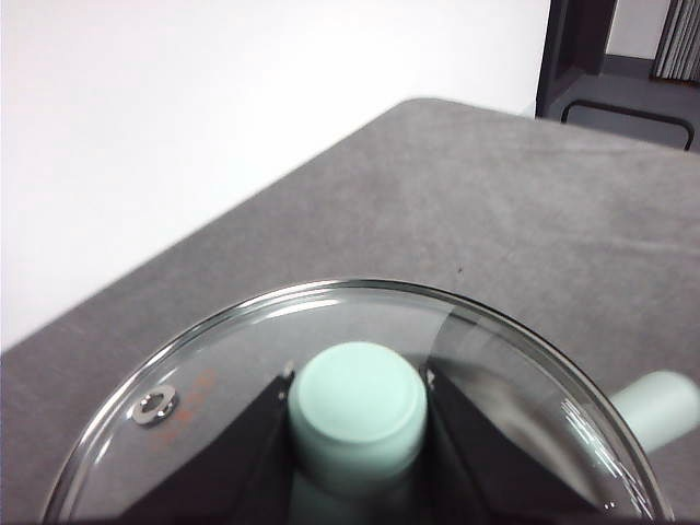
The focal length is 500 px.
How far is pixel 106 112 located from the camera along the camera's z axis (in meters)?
0.454

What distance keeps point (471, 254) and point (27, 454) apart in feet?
1.380

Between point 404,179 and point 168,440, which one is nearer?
point 168,440

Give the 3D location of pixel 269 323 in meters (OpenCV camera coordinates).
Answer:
(-0.033, 0.023, 0.186)

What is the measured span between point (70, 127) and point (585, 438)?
45.9 centimetres

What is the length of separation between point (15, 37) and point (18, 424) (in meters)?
0.301

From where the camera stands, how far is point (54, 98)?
0.417 meters

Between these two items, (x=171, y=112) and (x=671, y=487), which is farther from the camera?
(x=171, y=112)

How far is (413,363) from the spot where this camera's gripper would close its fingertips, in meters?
0.052

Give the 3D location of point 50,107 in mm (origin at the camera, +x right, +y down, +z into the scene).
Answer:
(-257, -130, 417)

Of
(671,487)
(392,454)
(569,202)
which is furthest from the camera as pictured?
(569,202)

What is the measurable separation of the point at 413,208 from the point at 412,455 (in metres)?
0.505

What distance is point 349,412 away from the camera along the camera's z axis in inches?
3.91

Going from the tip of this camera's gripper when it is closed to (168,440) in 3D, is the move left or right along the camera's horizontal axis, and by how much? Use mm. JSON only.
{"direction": "left", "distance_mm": 57}

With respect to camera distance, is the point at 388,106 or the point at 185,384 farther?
the point at 388,106

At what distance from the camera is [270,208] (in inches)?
23.89

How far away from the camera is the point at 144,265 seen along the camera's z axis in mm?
535

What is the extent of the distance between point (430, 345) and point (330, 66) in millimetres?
571

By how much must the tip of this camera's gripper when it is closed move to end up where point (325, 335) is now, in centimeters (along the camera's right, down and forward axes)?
(-1.2, 0.0, 5.2)

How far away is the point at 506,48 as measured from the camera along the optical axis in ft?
3.554

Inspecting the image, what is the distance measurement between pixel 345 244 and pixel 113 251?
23.8cm

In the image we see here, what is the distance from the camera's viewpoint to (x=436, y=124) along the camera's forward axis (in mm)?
761

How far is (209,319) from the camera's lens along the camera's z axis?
185 mm

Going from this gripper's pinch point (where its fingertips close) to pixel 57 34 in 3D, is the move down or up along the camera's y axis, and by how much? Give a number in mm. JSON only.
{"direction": "up", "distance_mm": 212}

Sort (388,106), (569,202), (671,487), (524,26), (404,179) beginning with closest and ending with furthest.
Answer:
(671,487) → (569,202) → (404,179) → (388,106) → (524,26)

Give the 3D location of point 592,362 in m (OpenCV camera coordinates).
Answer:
(0.189, 0.080, 0.403)

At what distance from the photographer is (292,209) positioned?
602 mm
